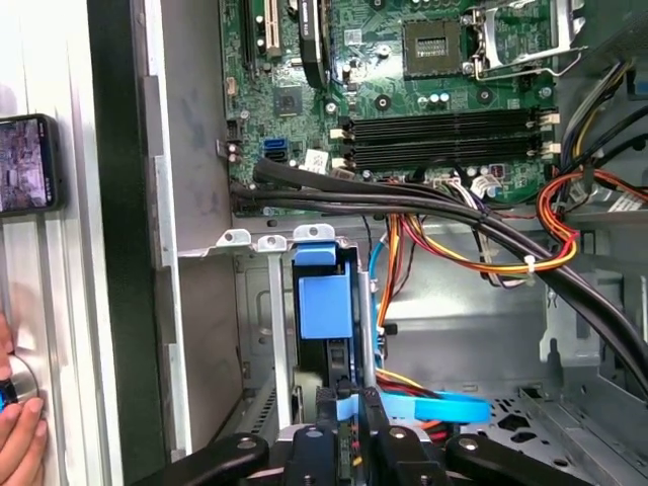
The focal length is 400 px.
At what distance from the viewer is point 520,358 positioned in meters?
0.32

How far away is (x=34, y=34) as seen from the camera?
33.4cm

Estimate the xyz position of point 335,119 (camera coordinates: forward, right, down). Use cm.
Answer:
(30.3, 0.9, -9.6)

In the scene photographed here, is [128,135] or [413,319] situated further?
[413,319]

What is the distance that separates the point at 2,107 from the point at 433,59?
0.36 meters

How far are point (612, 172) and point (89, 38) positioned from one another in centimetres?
34.1

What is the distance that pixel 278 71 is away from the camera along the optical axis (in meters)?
0.30

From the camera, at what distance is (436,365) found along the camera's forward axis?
322mm

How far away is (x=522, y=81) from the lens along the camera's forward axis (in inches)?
11.34

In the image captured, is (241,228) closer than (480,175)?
No

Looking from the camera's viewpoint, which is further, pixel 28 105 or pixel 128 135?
pixel 28 105

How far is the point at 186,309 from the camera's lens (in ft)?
0.73

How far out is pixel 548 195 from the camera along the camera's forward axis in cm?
26.6

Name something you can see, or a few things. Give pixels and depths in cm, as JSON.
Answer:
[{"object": "phone", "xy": [25, 162], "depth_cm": 32.7}, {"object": "disk", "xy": [324, 305], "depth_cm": 16.8}]

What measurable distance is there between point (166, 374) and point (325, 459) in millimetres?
92

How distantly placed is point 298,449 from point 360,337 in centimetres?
7.9

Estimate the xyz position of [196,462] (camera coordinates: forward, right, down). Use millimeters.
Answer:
(97, -31, 52)

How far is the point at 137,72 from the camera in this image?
0.15m
